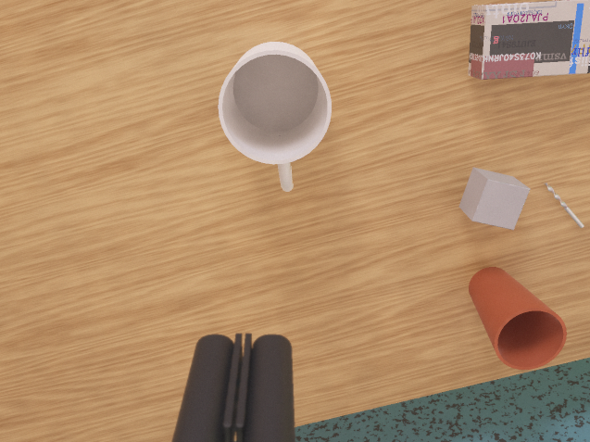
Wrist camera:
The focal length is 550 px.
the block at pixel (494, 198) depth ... 0.516 m
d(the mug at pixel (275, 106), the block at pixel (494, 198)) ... 0.222 m
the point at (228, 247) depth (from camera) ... 0.573 m
